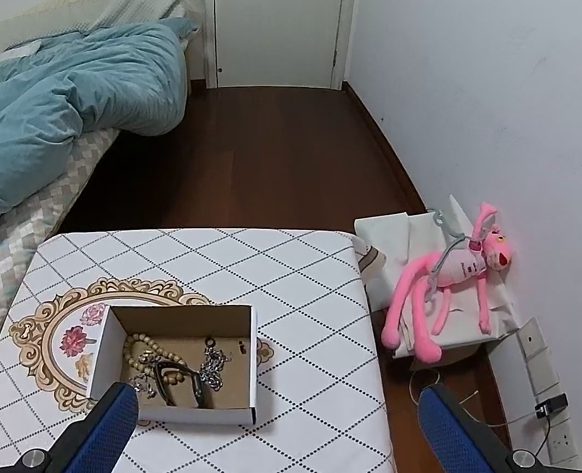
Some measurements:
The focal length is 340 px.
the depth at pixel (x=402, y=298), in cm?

77.0 centimeters

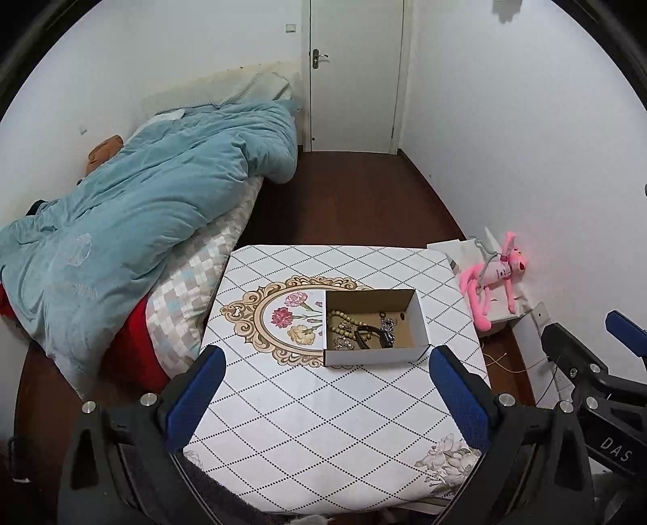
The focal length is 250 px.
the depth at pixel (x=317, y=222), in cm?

143.0 centimeters

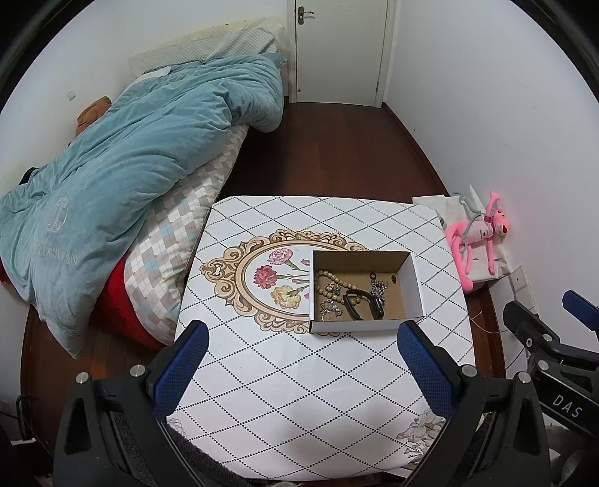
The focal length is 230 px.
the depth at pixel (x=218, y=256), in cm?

45.4 centimeters

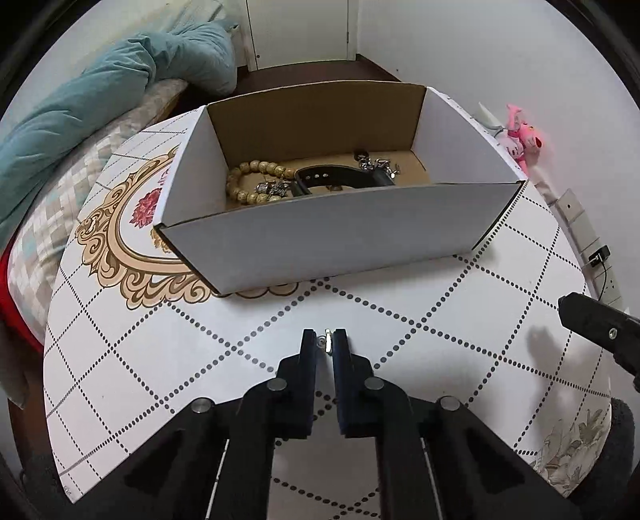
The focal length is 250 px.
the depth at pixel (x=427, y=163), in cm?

18.5 centimeters

